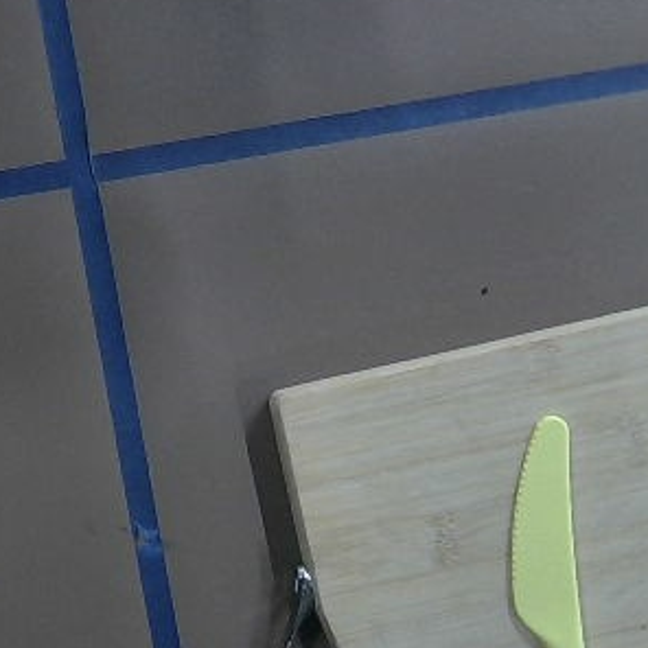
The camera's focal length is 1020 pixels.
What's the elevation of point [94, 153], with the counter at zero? 0 millimetres
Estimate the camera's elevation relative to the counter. 367 millimetres
